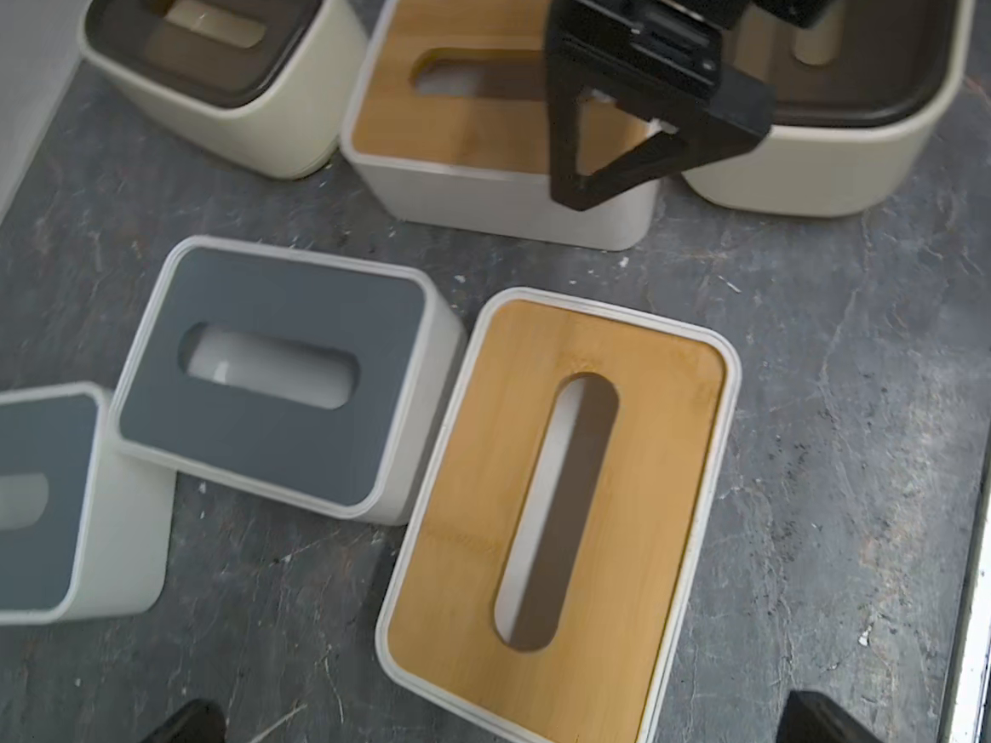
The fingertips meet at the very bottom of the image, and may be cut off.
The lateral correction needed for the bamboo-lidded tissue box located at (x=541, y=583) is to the right.
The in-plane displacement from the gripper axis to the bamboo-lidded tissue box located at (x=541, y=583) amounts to 1.7 cm to the right and 8.3 cm down.
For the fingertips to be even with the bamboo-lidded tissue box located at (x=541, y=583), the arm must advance 12.3 cm.
